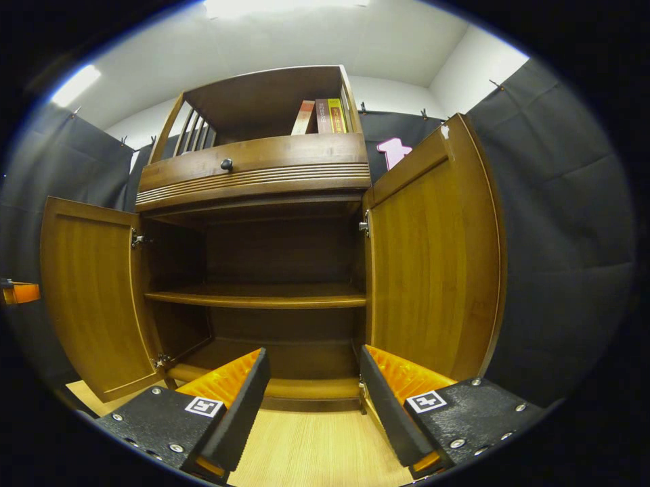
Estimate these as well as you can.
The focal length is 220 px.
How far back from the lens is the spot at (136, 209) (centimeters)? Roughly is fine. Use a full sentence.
The estimated depth of the spot at (136, 209) from the camera is 38 cm.
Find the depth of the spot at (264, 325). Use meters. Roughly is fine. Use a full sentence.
Measured from the camera, the spot at (264, 325) is 0.82 m away.
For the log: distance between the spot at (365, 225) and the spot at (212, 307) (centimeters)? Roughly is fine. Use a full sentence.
The straight-line distance between the spot at (365, 225) and the spot at (212, 307) is 79 cm.
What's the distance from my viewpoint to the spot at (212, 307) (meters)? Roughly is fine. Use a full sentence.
The camera is separated from the spot at (212, 307) by 0.82 m.
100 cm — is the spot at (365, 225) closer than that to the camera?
yes
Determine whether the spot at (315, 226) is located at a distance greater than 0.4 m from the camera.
yes
